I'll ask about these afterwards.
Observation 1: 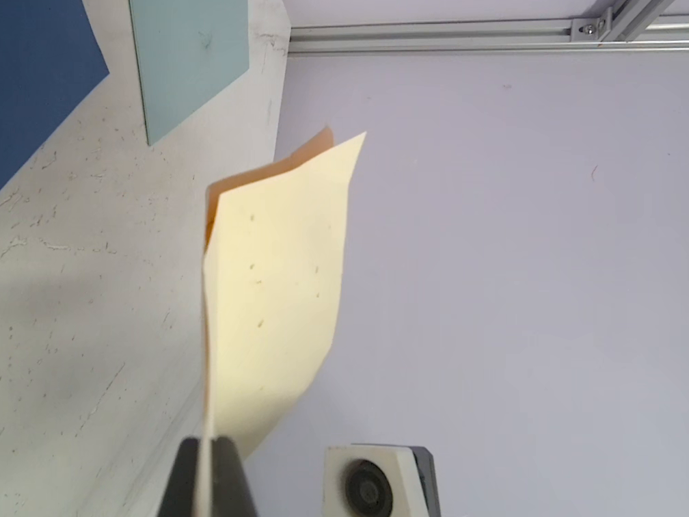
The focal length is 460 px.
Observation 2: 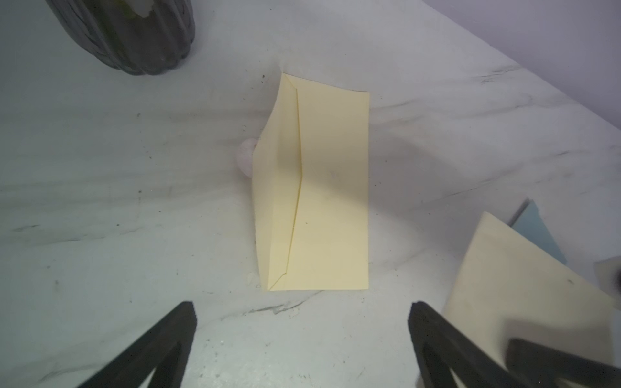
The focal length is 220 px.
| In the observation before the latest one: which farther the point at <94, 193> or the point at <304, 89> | The point at <304, 89>. |
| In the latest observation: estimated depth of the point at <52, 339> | 170 millimeters. |
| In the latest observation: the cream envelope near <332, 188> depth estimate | 249 millimeters. |
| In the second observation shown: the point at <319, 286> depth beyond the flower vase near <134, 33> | 59 millimeters. |
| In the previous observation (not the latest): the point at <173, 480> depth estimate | 80 millimeters. |
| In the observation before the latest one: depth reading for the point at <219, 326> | 110 millimeters. |
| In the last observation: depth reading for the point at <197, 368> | 192 millimeters. |
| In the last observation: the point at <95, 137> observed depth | 196 millimeters. |
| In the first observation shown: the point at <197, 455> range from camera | 87 millimeters. |
